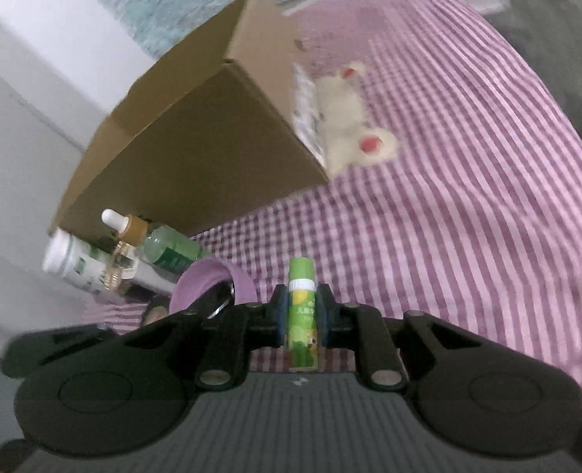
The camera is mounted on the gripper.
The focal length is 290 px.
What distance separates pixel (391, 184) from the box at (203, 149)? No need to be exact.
around 14 centimetres
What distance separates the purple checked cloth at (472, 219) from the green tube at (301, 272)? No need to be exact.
around 11 centimetres
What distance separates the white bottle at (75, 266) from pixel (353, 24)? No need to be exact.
around 47 centimetres
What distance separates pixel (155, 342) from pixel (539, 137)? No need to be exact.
around 24 centimetres
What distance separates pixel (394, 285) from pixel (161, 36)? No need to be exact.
around 164 centimetres
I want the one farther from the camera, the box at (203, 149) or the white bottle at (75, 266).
the white bottle
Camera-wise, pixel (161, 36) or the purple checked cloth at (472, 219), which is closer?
the purple checked cloth at (472, 219)
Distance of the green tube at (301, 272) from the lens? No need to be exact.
around 13 centimetres
